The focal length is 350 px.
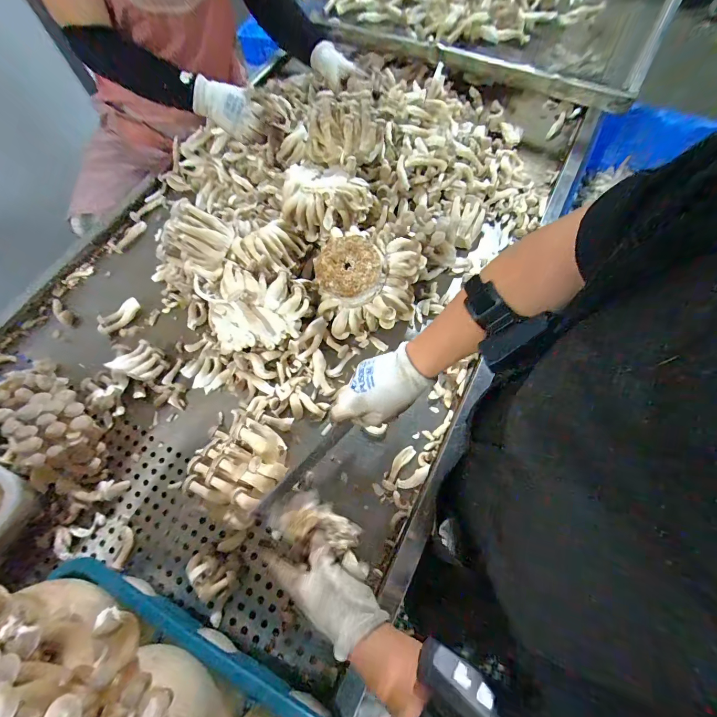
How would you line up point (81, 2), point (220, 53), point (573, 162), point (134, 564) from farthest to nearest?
point (220, 53) > point (573, 162) > point (81, 2) > point (134, 564)

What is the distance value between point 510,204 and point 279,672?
933mm

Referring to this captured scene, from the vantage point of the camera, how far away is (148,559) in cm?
53.2

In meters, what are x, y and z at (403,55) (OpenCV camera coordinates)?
(0.130, -0.865, 1.006)

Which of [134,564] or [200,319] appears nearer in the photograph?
[134,564]

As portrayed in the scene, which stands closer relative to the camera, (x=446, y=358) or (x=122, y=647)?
(x=122, y=647)

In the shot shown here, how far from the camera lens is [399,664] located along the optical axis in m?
0.317

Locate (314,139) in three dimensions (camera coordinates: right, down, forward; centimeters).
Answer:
(-8.6, -42.9, 68.9)

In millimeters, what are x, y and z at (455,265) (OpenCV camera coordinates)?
(193, -186, 702)

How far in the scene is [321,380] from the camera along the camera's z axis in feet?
1.989

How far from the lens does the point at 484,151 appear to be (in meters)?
0.832

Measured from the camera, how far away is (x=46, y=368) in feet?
2.077

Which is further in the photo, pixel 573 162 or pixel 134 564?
pixel 573 162

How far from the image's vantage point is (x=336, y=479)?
552 millimetres

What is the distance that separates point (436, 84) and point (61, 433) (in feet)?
3.471

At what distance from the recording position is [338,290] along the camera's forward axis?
57.2 centimetres

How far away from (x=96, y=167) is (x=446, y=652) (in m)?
1.194

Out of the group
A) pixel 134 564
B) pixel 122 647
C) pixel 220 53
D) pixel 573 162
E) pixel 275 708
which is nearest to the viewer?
pixel 122 647

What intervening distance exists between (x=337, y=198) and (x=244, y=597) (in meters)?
0.652

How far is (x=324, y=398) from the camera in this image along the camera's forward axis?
61.7cm

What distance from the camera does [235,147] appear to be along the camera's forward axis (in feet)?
2.776

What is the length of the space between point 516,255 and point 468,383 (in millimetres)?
274

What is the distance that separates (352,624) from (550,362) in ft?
1.079
